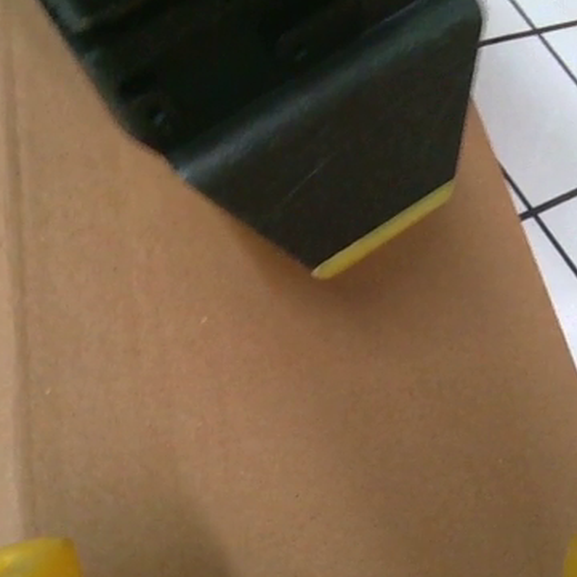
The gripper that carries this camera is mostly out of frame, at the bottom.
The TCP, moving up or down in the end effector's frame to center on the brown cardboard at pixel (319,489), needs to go 1.3 in down.
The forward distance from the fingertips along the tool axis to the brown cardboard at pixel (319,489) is 2.2 in.
